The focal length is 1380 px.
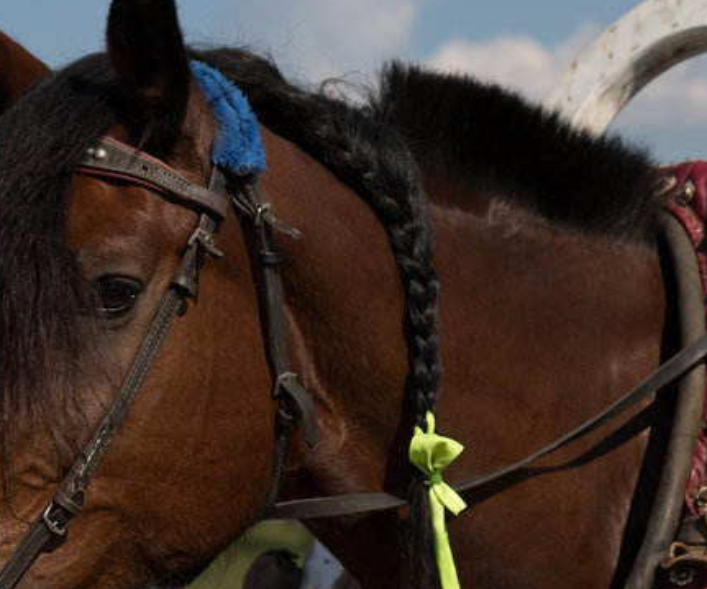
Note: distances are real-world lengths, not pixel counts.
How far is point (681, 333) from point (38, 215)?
115 centimetres

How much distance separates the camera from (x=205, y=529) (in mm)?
2094

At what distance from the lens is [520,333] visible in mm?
2401

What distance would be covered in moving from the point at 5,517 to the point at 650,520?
1053 millimetres

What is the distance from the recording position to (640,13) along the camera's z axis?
304 centimetres

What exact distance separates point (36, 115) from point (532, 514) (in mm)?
1045

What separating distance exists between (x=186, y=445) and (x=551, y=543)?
0.69 metres

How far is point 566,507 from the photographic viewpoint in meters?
2.37

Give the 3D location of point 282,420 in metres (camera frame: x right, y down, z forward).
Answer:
(-0.11, 0.20, 2.15)

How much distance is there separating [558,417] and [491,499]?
19 cm

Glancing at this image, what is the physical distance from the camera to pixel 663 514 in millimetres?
2295

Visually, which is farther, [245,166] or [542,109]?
[542,109]

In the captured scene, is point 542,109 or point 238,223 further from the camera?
point 542,109

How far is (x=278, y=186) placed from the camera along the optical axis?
2.20 m

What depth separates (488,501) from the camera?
91.6 inches

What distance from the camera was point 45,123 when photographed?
2064mm

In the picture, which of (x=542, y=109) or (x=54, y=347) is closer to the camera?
(x=54, y=347)

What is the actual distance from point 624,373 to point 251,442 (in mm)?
732

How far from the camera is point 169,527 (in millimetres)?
2065

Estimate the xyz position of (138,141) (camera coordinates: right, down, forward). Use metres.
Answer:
(-0.33, -0.23, 2.12)

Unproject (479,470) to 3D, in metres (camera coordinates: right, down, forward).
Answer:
(0.21, 0.30, 2.33)
